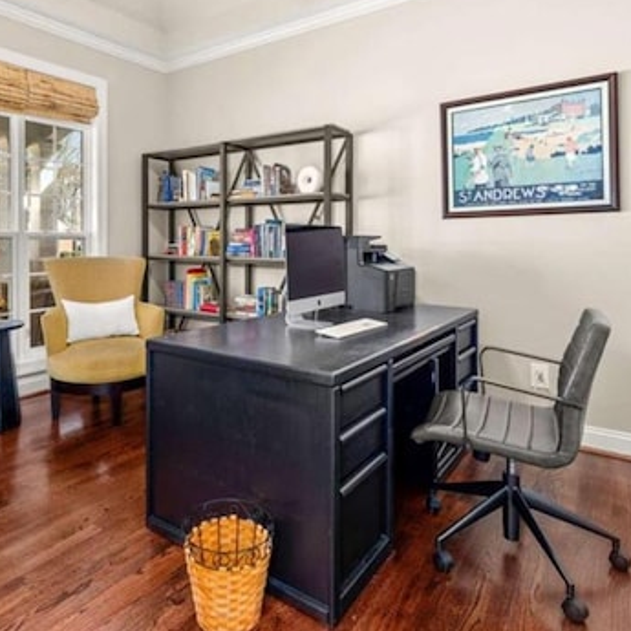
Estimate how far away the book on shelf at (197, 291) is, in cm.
412.5
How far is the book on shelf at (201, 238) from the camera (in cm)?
412.9
